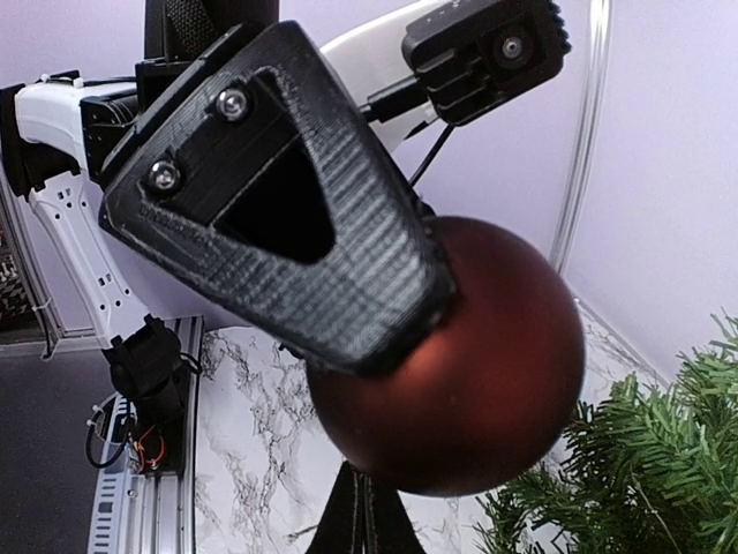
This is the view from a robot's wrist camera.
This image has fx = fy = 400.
In the plane perpendicular to the gripper's axis, the tool must move to align with the dark red ball ornament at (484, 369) by 1 cm right and 6 cm up.
